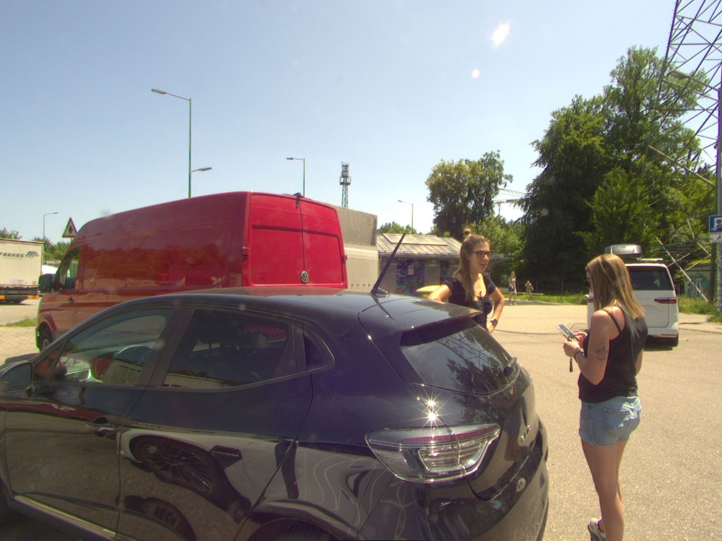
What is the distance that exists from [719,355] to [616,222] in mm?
25142

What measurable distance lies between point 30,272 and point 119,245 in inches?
1136

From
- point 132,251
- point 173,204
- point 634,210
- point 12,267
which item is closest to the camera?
point 173,204

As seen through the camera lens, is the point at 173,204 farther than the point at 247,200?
Yes

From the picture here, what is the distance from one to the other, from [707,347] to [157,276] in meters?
11.3

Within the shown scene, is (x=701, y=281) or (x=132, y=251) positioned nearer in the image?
(x=132, y=251)

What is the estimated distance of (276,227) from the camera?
5.29 m

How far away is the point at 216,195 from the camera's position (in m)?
5.39

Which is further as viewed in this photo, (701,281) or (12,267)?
(701,281)

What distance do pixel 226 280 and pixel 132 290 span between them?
2.11 meters

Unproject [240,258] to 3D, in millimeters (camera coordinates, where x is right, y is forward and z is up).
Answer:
(-1334, 4962, 125)

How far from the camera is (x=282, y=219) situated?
5346mm

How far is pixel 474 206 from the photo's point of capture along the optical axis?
6176 centimetres

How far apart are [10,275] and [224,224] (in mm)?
31009

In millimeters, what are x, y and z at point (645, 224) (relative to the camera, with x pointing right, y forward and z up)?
(19554, 29762, 3060)

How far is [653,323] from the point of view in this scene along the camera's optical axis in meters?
2.06

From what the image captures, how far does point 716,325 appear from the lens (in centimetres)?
1434

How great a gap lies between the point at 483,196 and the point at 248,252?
60740mm

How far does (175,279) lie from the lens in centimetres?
568

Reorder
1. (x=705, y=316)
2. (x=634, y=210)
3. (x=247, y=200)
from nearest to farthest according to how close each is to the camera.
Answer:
(x=247, y=200) < (x=705, y=316) < (x=634, y=210)

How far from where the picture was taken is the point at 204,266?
5.33 m

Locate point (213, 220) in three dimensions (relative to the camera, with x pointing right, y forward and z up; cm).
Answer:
(-174, 532, 57)

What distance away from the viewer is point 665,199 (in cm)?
4713
